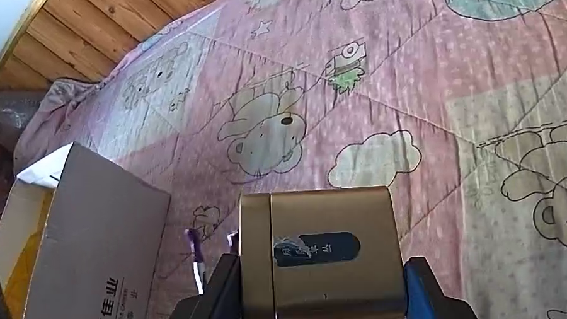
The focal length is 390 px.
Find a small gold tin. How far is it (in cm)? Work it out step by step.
Position in the image: (321, 255)
Edges: (242, 267), (400, 258)
Size in pixels = sqrt((400 - 242)^2 + (267 - 258)^2) = 158 px
Actual size: about 5.0 cm
Distance = focal length * actual size / size in pixels = 390 * 5.0 / 158 = 12.3 cm
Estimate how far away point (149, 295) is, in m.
0.329
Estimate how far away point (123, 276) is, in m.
0.307
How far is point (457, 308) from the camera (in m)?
0.092
